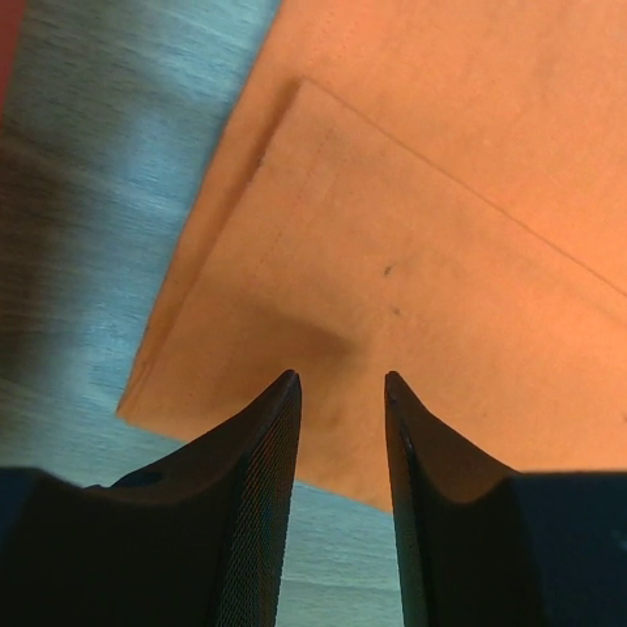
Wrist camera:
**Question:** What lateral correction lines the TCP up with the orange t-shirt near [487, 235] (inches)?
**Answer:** right by 1.9in

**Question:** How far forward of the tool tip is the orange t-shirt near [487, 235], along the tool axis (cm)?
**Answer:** around 4.6cm

